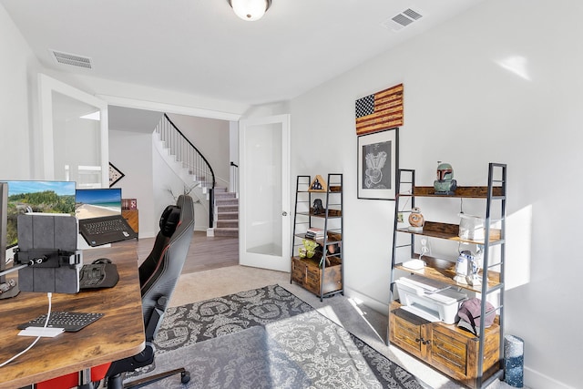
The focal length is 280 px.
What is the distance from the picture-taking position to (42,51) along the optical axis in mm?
2551

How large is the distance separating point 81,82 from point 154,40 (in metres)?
1.39

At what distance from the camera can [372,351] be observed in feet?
6.81

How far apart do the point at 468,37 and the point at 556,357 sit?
207 centimetres

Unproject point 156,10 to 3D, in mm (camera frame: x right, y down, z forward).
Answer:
(-933, -1269, 1957)

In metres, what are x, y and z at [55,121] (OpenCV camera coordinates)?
(-2.26, -0.70, 2.71)

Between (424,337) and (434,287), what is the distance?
0.34m

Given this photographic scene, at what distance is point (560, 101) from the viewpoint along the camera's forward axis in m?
1.58

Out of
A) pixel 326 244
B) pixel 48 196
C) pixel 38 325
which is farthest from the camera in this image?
pixel 326 244

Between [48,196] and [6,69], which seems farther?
[6,69]

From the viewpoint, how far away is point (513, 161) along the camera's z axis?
1.77 meters

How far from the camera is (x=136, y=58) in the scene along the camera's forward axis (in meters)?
2.69

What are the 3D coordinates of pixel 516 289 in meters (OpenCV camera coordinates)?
(1.41, 0.59, 1.78)

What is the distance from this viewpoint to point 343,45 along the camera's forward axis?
2.44m

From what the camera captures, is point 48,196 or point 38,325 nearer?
point 38,325

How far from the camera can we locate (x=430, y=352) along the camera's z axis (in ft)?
6.12

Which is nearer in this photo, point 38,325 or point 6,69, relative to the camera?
point 38,325

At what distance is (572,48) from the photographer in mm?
1534

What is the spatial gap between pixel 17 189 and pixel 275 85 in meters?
2.67

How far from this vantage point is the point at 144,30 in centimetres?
221

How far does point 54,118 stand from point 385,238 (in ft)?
10.9

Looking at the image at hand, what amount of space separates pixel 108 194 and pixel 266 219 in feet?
7.53

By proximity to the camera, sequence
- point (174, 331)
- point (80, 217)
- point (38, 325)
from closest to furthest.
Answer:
point (38, 325) → point (80, 217) → point (174, 331)
